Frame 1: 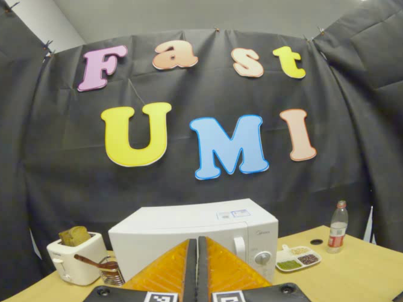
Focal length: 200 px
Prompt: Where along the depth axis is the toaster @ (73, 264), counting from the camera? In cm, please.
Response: 38.8 cm

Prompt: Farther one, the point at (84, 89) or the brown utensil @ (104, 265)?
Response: the point at (84, 89)

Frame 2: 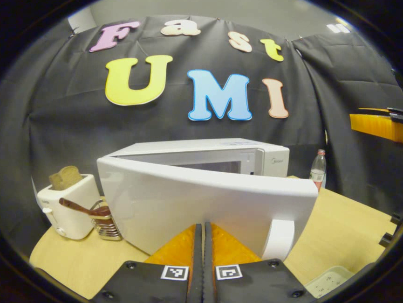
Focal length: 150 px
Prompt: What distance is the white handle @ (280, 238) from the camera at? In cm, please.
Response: 9.1 cm

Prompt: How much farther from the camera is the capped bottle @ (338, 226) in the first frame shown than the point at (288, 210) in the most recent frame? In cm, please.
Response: 39.5 cm

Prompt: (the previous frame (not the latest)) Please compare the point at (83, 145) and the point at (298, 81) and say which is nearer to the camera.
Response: the point at (83, 145)

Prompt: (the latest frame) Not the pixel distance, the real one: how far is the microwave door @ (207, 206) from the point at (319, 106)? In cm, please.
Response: 128.9 cm

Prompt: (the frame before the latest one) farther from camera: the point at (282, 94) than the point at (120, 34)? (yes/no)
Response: no

